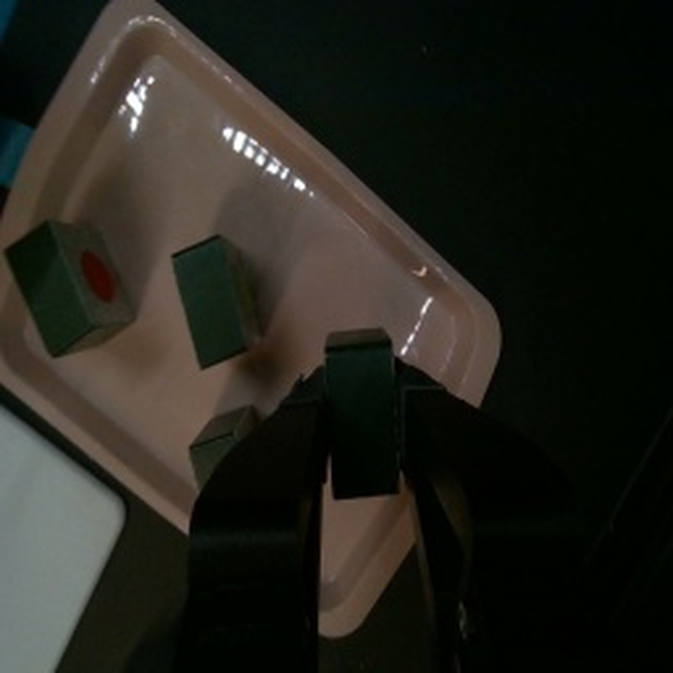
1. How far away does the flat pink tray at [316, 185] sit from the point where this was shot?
19.2 cm
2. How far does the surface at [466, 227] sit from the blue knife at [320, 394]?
No blue knife in this image
